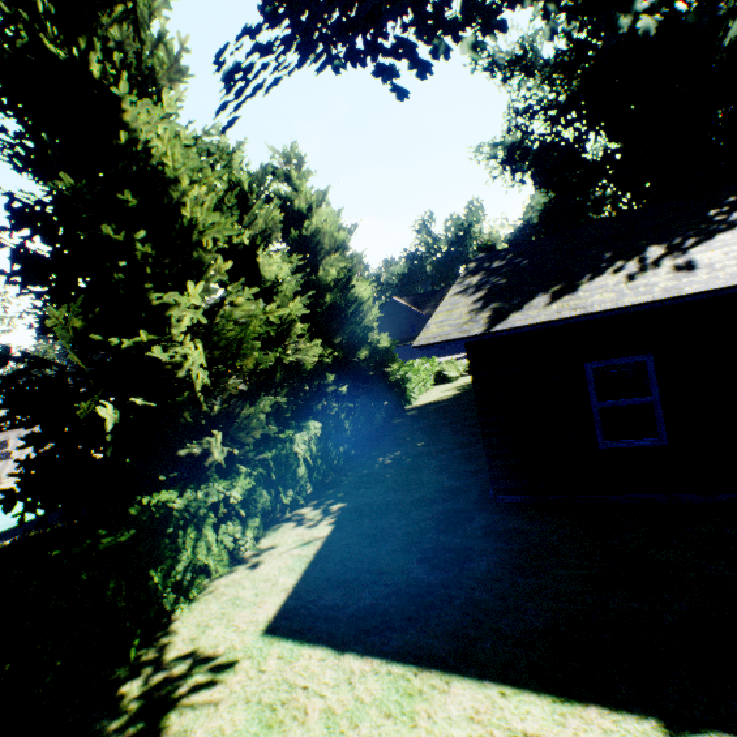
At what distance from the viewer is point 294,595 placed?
269 inches

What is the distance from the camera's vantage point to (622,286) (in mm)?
6790

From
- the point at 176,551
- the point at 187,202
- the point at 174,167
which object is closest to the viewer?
the point at 176,551

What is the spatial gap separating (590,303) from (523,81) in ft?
87.1

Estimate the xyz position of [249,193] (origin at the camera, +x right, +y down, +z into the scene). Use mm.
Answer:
(-4166, -6127, 14524)

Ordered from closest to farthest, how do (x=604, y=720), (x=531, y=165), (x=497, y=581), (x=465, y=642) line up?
(x=604, y=720) < (x=465, y=642) < (x=497, y=581) < (x=531, y=165)

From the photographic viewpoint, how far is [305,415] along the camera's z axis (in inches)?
572

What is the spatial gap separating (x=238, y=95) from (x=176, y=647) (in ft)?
30.4

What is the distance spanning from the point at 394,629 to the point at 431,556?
182 cm

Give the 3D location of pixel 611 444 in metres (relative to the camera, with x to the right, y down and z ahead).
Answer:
(4.41, 1.37, 7.68)

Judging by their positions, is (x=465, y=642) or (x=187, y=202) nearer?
(x=465, y=642)

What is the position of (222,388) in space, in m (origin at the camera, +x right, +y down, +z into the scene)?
(-3.23, 0.43, 9.17)

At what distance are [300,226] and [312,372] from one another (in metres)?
8.79

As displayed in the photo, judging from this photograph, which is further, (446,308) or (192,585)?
(446,308)

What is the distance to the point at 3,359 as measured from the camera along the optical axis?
7426mm

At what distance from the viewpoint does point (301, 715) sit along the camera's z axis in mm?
4494

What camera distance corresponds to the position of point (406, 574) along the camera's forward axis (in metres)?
6.80

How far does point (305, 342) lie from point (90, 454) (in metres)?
8.86

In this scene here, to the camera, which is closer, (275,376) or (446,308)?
(446,308)

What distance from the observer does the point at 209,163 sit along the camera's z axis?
11249mm

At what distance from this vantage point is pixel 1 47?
26.1ft

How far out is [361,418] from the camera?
52.6ft

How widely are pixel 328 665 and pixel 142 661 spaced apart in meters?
2.85
